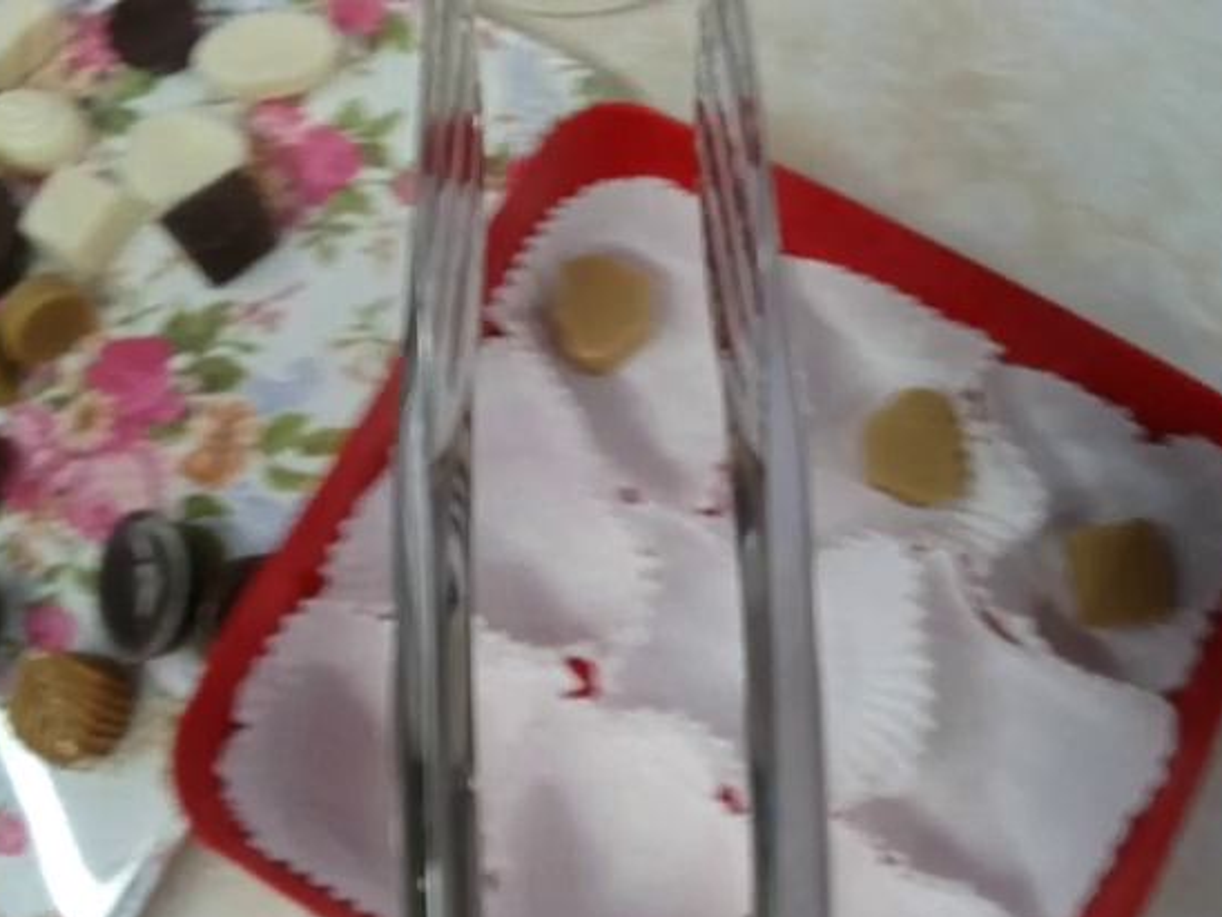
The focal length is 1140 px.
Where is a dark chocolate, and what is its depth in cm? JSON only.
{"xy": [224, 228], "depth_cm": 27.8}
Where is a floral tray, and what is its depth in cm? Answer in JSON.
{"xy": [208, 407], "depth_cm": 29.0}
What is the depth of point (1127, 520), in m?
0.254
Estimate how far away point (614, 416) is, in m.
0.284
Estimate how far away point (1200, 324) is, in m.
0.286
